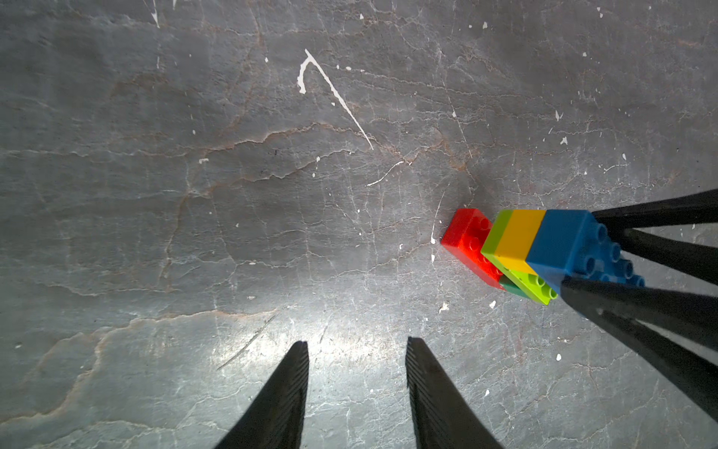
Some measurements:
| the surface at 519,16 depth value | 22.1 centimetres. |
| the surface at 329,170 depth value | 16.2 centimetres. |
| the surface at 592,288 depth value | 11.2 centimetres. |
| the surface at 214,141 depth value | 13.8 centimetres. |
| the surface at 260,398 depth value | 6.7 centimetres. |
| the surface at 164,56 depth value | 12.9 centimetres. |
